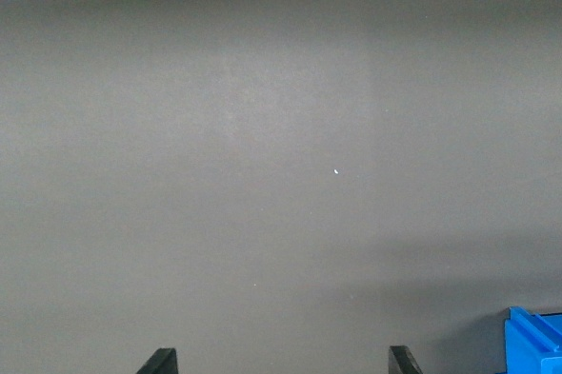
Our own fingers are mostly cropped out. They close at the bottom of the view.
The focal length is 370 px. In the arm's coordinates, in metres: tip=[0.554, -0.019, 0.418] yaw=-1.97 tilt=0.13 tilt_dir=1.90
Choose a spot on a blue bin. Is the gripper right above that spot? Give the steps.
Blue bin: at (557, 352)
Where the gripper would land: (326, 225)
Error right in the image ≈ 0.285 m
Error up in the image ≈ -0.139 m
Image right, in the arm's axes = (cos(yaw), sin(yaw)) = (cos(-1.97), sin(-1.97)) = (-0.389, -0.921)
Image up, in the arm's axes = (-sin(yaw), cos(yaw)) = (0.921, -0.389)
Move = error right * image right + error up * image up = 0.285 * (-0.389, -0.921) + (-0.139) * (0.921, -0.389) = (-0.239, -0.208) m
Goal = tip + move = (0.554, -0.019) + (-0.239, -0.208) = (0.315, -0.227) m
Distance to move = sqrt((-0.239)^2 + (-0.208)^2) = 0.317 m
Lined up (within 0.02 m)? 0.317 >= 0.02, so no
